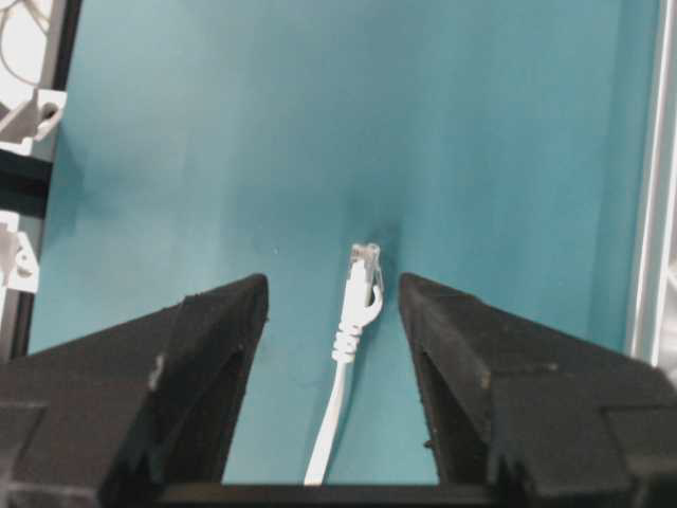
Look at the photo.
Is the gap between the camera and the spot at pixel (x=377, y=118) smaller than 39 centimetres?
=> yes
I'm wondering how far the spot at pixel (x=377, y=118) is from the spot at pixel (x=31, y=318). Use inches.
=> In the real scene, the spot at pixel (x=31, y=318) and the spot at pixel (x=377, y=118) are separated by 5.9 inches, point to point.
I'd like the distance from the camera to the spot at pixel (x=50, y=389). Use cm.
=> The distance between the lens and the spot at pixel (x=50, y=389) is 8.1 centimetres.
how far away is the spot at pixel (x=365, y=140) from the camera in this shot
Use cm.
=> The spot at pixel (x=365, y=140) lies at roughly 24.1 centimetres from the camera.
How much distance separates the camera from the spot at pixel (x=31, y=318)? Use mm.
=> In camera coordinates, the spot at pixel (x=31, y=318) has a depth of 262 millimetres.
